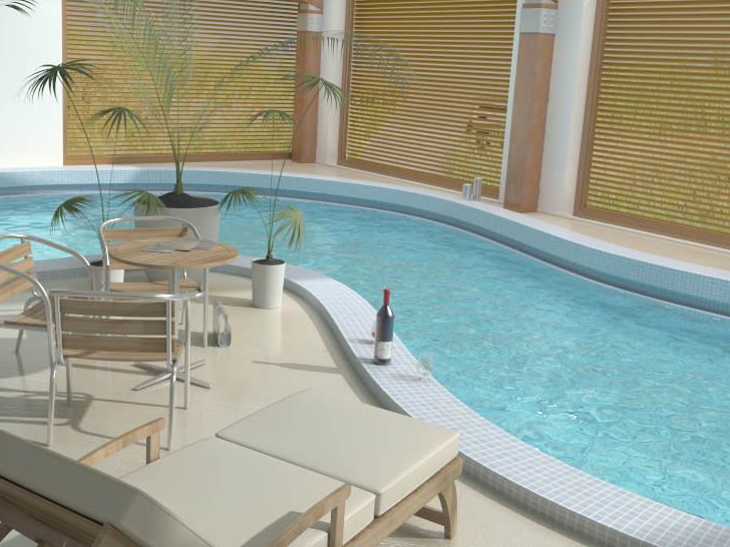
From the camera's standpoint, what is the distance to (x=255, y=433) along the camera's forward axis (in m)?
3.23

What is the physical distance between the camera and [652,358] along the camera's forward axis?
21.9 feet

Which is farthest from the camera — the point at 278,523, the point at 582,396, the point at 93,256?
the point at 93,256

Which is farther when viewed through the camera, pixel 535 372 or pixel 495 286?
pixel 495 286

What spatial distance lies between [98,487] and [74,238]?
26.0 feet

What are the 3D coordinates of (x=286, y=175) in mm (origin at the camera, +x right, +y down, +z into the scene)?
(-1142, -1417, 12801)

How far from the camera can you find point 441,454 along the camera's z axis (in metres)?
3.25

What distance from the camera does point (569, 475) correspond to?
3.90m

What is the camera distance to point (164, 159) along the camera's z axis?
13986 millimetres

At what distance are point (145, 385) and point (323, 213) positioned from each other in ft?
23.8

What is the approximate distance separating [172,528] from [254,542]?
572 millimetres

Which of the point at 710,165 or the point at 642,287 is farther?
the point at 710,165

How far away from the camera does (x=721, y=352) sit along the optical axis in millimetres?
6943

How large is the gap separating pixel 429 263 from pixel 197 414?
5.12 m

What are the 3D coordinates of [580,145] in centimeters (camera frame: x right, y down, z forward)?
(262, -157, 1101)

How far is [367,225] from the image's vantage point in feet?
36.6

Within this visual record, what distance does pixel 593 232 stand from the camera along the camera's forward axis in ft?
33.3

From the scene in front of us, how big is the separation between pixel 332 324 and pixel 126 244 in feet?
5.36

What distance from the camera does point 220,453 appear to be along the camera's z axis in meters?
3.04

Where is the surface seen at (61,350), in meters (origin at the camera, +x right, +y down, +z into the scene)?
(-1.38, 0.35, 3.98)

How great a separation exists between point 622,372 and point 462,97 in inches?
288

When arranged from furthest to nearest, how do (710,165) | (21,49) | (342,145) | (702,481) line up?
(342,145)
(21,49)
(710,165)
(702,481)

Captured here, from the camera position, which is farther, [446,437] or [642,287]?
[642,287]
